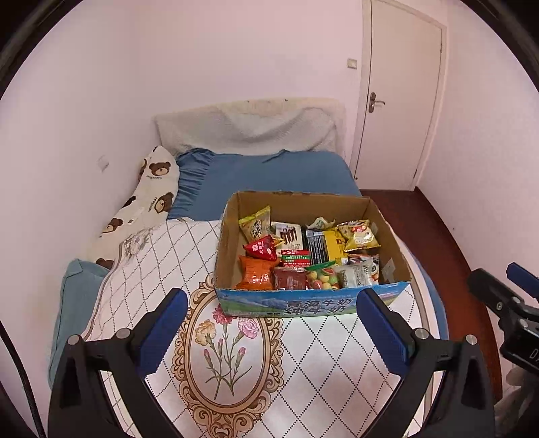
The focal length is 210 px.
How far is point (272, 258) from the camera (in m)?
0.376
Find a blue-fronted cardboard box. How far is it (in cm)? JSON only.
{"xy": [300, 209], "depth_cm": 47.3}
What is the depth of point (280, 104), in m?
1.326
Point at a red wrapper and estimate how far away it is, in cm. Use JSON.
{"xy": [262, 248], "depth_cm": 37.4}
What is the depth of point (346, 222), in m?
0.501
